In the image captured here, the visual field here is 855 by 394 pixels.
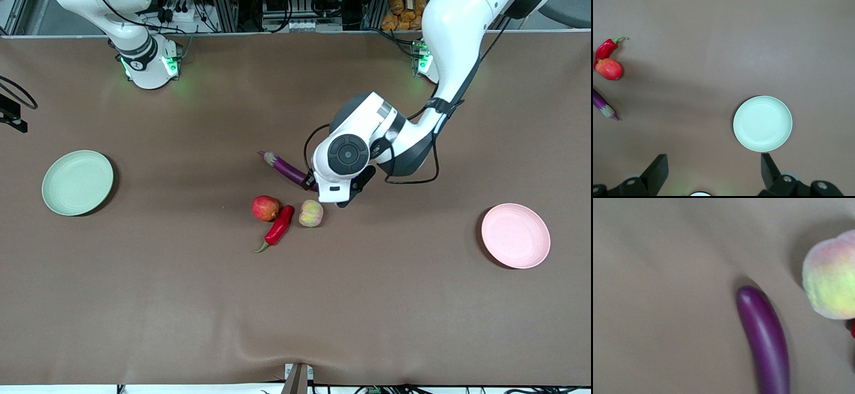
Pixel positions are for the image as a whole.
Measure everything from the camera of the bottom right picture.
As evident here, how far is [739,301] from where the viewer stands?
293 millimetres

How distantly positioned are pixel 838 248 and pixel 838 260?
0.038 ft

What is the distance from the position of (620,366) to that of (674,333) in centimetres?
11.9

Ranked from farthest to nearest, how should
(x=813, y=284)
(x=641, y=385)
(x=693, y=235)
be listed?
(x=641, y=385) → (x=693, y=235) → (x=813, y=284)

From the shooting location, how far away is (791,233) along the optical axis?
0.275m

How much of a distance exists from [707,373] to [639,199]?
0.229 m

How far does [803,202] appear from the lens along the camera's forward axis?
0.263 m

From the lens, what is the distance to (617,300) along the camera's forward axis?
366mm

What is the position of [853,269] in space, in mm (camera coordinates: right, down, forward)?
(98, -20, 205)

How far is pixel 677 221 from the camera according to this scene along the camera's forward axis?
0.997 ft

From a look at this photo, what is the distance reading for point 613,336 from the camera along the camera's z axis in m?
0.391

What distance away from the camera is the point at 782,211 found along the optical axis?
0.270 metres

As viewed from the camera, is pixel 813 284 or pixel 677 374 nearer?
pixel 813 284

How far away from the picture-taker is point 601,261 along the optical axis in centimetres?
35.0

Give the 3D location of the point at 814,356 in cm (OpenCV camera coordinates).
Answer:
(10.8, 7.3, 31.8)

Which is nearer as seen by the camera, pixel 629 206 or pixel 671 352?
pixel 629 206

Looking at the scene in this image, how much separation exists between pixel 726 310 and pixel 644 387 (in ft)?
0.642
